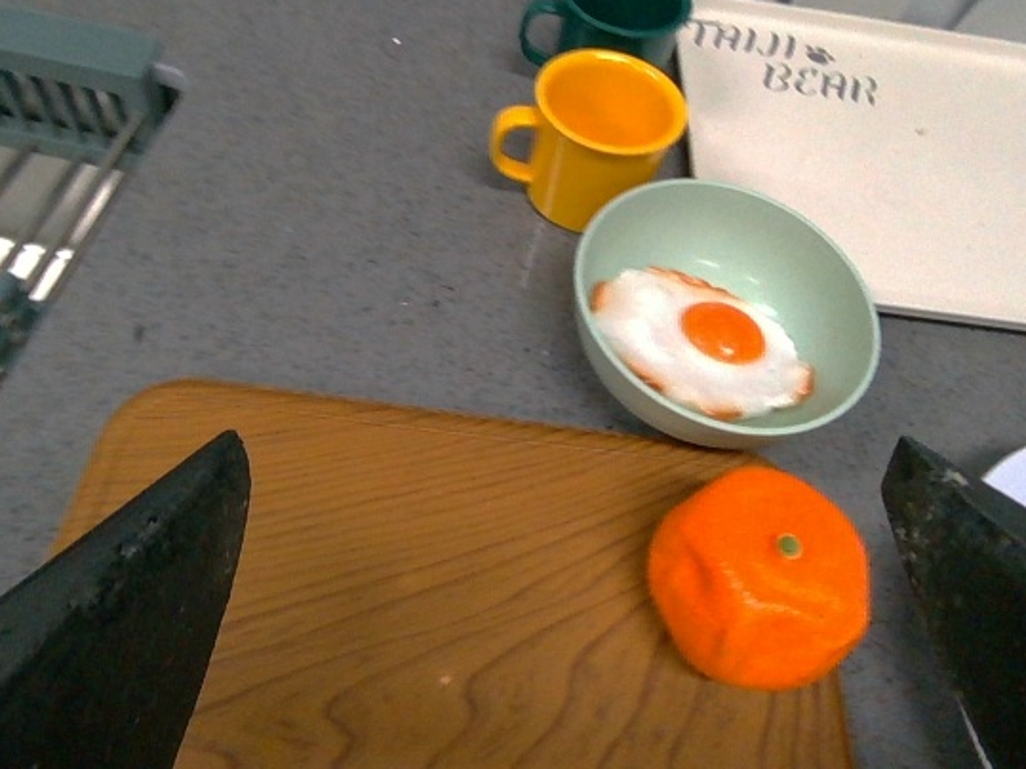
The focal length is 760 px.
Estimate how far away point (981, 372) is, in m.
0.398
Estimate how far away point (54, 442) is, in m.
0.315
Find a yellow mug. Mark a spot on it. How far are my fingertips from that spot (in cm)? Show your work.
Where the fingertips would meet: at (566, 461), depth ≈ 10.2 cm
Yellow mug: at (608, 117), depth ≈ 41.0 cm
Ahead = object depth - fingertip depth = 41.0 - 10.2 = 30.8 cm
Right of the fingertips ≈ 5.4 cm
Down from the fingertips ≈ -13.0 cm
Distance = √(ahead² + right² + down²) = √(30.8² + 5.4² + (-13.0)²) = 33.9 cm
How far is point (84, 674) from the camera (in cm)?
6.6
